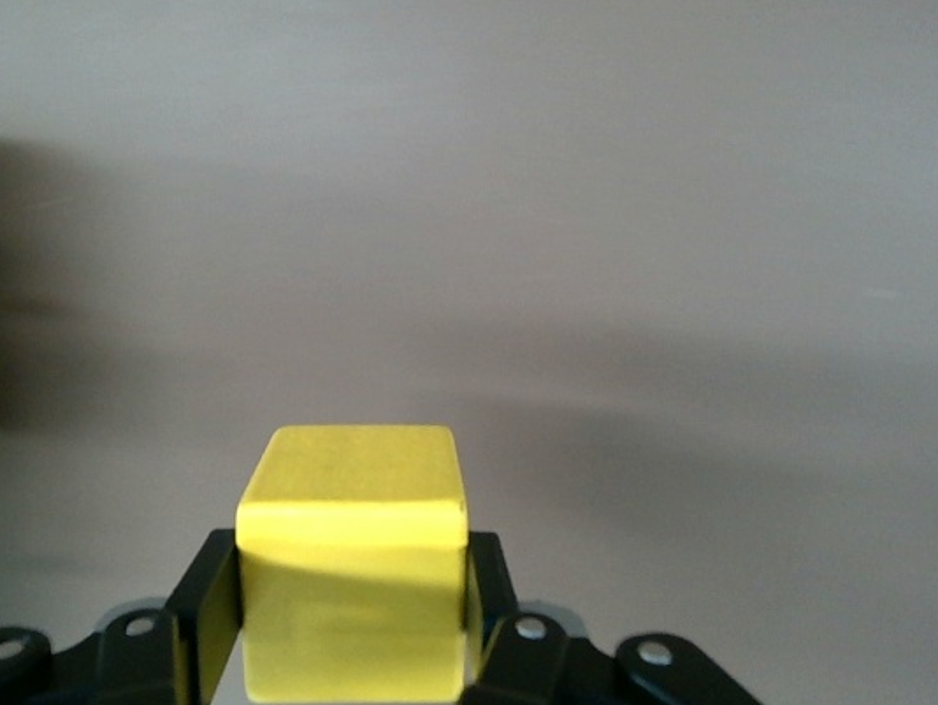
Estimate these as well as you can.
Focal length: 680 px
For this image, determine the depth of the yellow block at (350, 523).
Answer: It's 14.4 centimeters away.
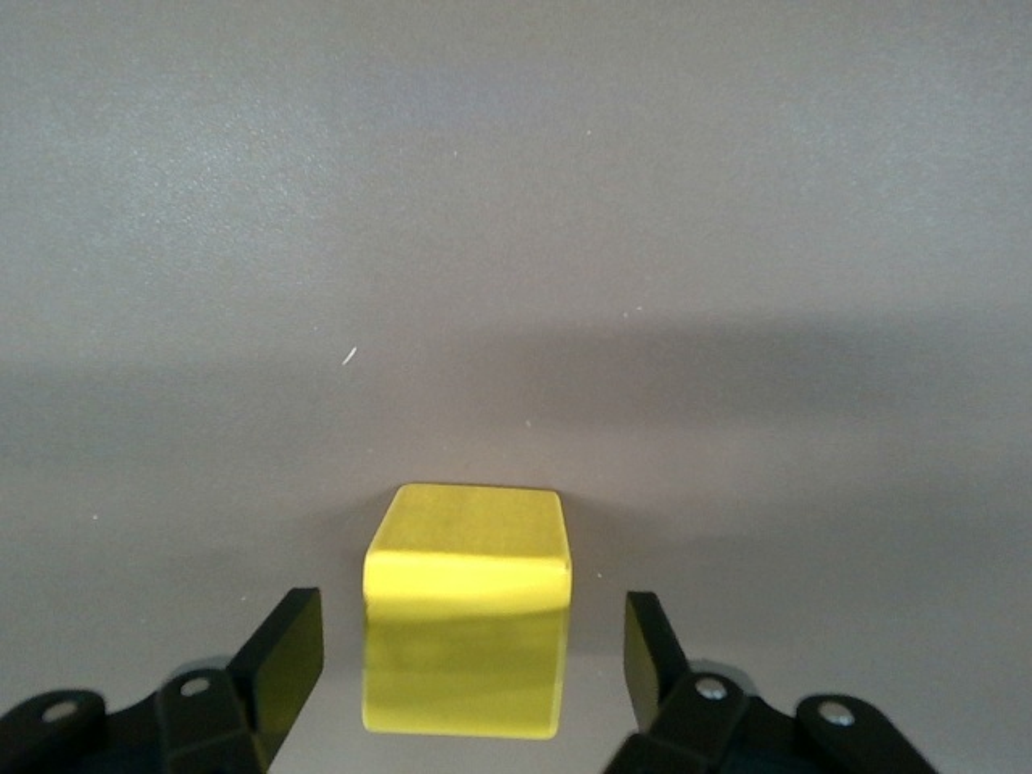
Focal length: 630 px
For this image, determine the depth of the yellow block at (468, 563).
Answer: It's 15.1 centimeters away.
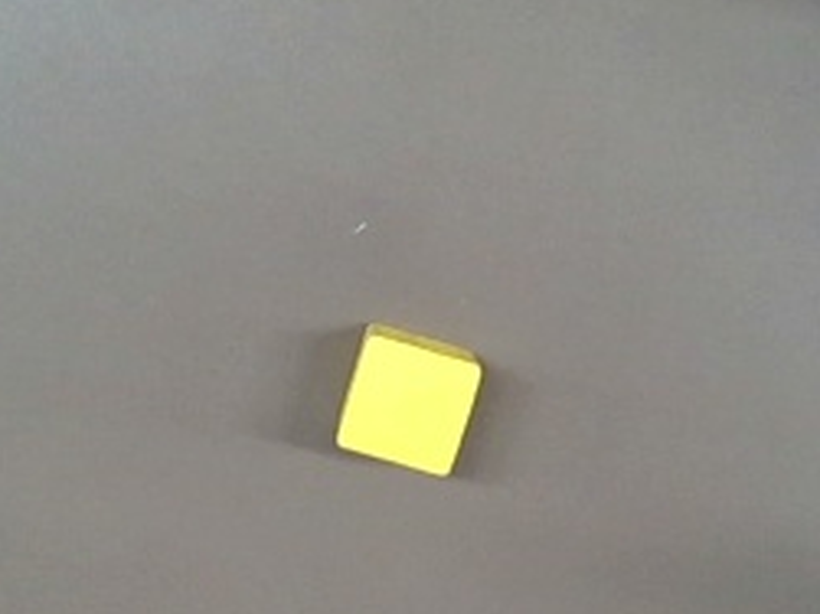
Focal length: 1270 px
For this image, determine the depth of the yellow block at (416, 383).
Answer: It's 52.6 centimeters away.
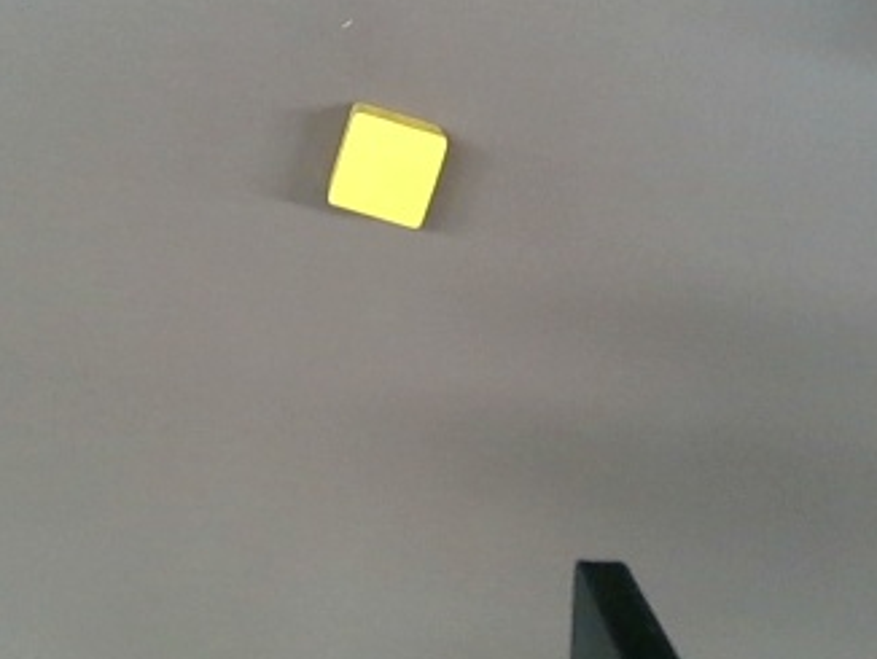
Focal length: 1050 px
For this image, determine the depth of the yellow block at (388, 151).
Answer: It's 52.5 centimeters away.
